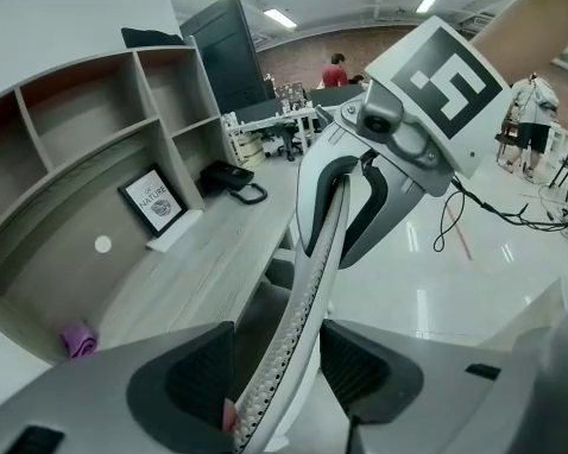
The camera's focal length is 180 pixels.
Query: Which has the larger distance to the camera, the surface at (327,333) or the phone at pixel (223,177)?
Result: The phone at pixel (223,177), by depth.
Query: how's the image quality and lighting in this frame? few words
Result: Brightly lit, slightly soft, wide-angle distortion
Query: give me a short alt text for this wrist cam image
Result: Grippers holding a long pale perforated strip beside a desk
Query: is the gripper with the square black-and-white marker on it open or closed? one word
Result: Closed
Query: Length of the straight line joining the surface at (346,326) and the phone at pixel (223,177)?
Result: Best guess: 684 mm.
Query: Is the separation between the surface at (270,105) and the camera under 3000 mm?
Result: Yes.
